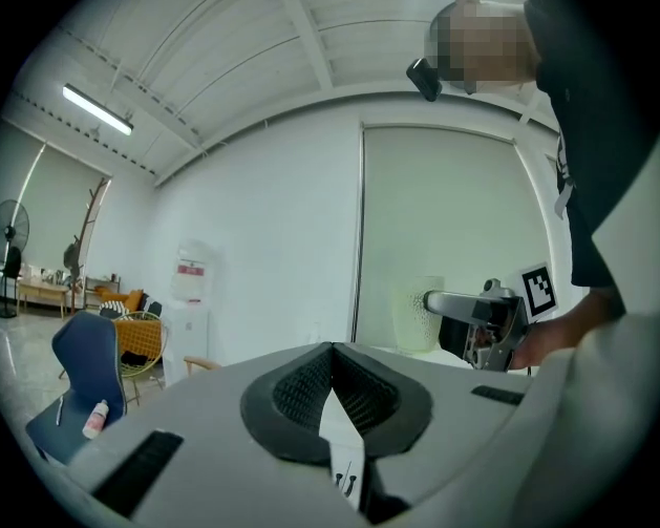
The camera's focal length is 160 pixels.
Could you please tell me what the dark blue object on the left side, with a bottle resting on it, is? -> It is a dark blue chair.
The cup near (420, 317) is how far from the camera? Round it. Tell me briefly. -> 20 cm or so.
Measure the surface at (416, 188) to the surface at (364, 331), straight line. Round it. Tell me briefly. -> It's about 101 cm.
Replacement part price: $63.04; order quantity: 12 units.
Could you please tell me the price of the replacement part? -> The replacement part costs $63.04.
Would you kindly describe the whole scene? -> This is a wide-angle view of a bright room with white walls and a white ceiling, seen past a dark gripper in the foreground. On the right, a person in dark clothing holds a device with a black-and-white square marker near a pale container. Chairs, a water dispenser and other furniture stand on the left.
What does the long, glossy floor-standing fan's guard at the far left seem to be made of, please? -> Metal wire
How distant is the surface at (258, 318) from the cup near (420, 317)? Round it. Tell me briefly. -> I'd say 93 cm.
